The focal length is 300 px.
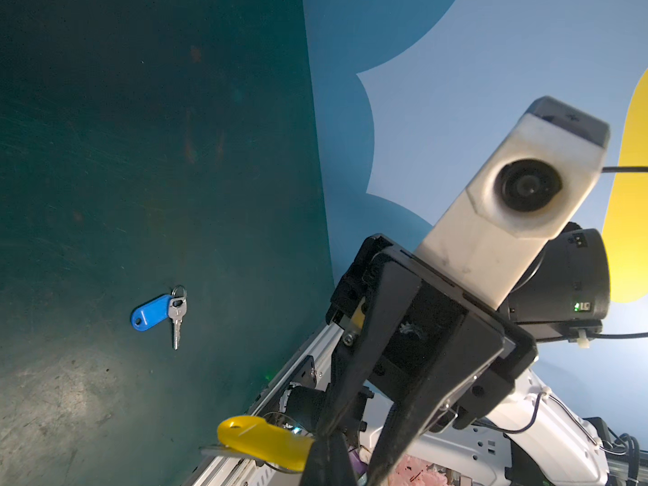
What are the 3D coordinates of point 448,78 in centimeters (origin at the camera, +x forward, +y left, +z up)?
(57.7, -22.2, 26.8)

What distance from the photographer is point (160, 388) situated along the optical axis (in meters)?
0.303

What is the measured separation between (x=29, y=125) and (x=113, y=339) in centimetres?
16.2

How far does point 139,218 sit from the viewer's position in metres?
0.293

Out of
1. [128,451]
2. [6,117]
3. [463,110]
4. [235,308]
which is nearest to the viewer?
[6,117]

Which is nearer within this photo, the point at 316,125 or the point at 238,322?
the point at 238,322

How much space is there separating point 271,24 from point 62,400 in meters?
0.511

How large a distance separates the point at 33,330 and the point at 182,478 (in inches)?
8.78

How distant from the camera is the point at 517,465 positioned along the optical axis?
13.35 inches

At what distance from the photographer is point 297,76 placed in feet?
1.852

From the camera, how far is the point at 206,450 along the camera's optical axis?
346 mm

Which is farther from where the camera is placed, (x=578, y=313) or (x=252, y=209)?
(x=252, y=209)

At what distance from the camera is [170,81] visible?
13.11 inches

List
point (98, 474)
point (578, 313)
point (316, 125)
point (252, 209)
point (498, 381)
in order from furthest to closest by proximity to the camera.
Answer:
point (316, 125) > point (252, 209) > point (98, 474) > point (578, 313) > point (498, 381)

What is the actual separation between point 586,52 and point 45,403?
30.08 inches

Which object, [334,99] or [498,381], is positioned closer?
[498,381]

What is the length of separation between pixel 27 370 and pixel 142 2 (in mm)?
310

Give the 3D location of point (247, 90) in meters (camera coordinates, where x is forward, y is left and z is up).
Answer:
(0.443, 0.104, 0.190)

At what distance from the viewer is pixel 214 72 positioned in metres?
0.389

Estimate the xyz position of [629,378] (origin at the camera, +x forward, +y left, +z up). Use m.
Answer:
(0.557, -0.588, -0.243)

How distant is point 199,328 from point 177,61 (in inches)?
10.60

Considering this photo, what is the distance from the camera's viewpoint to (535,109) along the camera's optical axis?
11.2 cm

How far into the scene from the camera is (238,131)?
424mm
